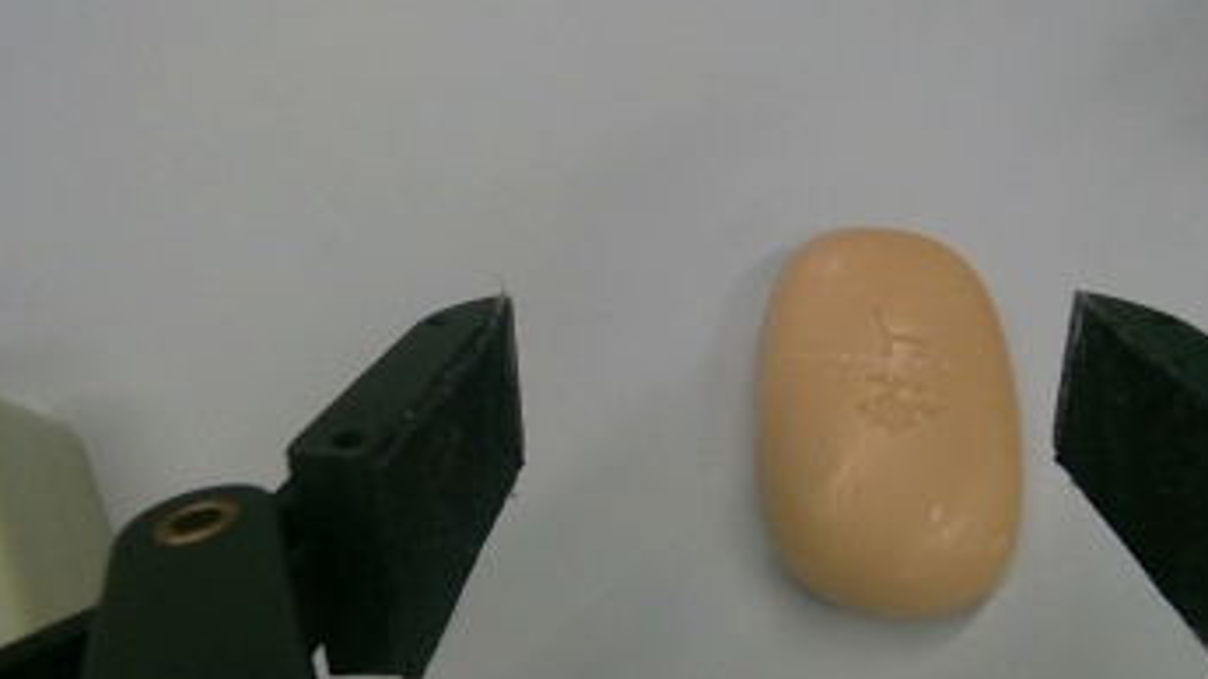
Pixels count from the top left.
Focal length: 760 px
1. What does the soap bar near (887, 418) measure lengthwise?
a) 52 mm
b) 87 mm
b
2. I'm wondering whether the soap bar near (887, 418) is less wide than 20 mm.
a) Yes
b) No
b
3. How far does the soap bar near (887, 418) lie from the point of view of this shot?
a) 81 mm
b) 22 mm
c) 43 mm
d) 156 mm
d
